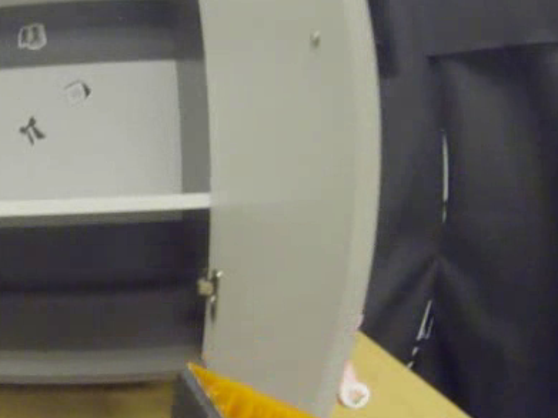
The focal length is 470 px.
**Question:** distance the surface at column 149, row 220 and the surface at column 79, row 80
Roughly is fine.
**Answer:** 11 inches.

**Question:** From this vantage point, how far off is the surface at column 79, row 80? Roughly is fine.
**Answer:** 25 inches.

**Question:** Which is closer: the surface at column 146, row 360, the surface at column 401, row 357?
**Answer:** The surface at column 146, row 360.

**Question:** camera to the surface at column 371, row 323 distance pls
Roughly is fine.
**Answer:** 50 inches.

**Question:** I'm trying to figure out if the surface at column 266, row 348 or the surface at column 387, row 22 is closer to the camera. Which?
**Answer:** The surface at column 266, row 348.

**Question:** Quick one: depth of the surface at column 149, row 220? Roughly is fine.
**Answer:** 27 inches.

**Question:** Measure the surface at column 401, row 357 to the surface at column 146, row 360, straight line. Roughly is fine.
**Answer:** 43 inches.

